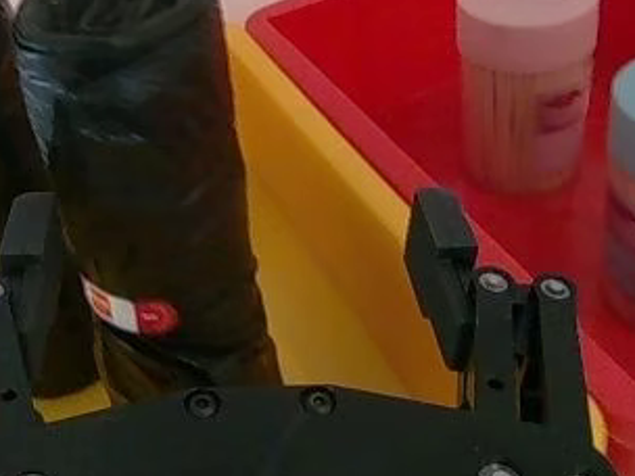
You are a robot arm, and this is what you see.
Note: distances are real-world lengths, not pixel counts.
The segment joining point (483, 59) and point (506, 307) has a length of 19.6 centimetres.
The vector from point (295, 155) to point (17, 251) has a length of 18.3 centimetres.
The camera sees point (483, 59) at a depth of 33.3 centimetres.
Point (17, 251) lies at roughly 15.8 centimetres from the camera.
